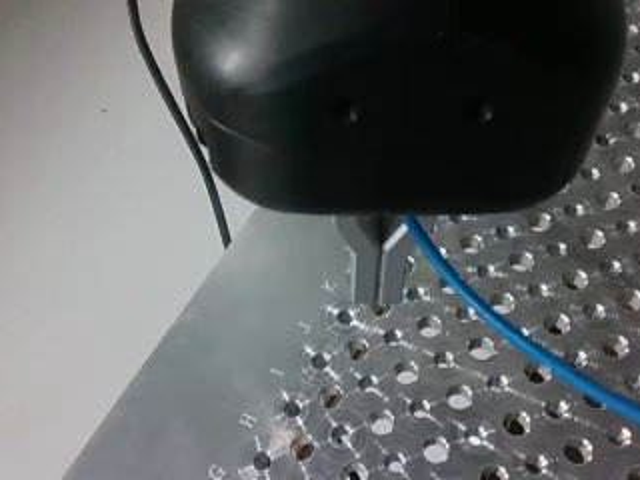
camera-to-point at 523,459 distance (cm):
19.4
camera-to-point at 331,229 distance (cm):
25.6
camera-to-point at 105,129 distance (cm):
131.0
